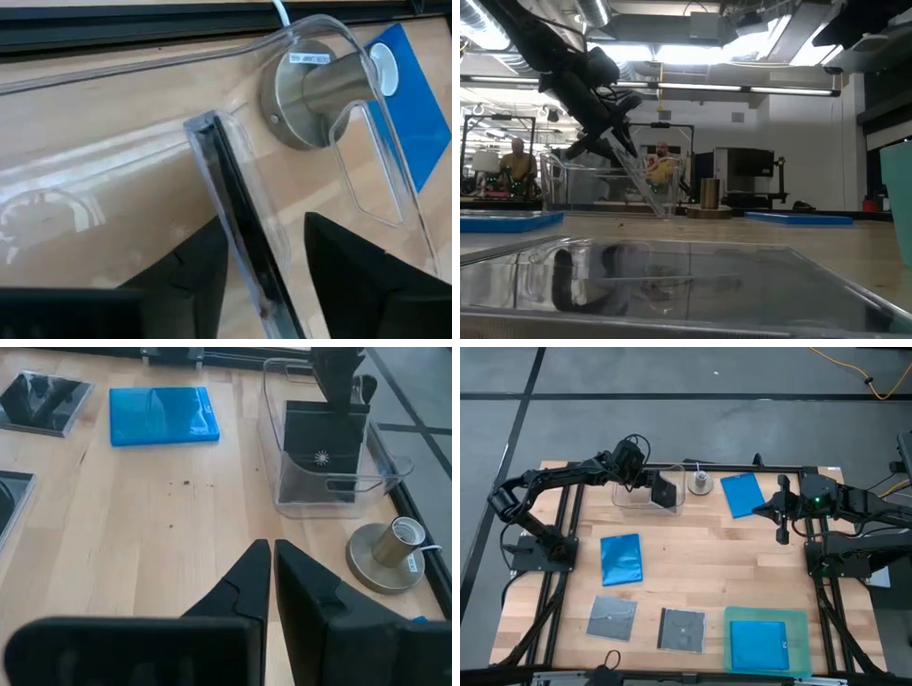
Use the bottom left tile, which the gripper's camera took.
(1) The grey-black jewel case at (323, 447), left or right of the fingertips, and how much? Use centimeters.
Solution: Just about 10.4 centimeters to the right.
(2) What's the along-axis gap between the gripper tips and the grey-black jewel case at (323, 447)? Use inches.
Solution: 13.1 inches more.
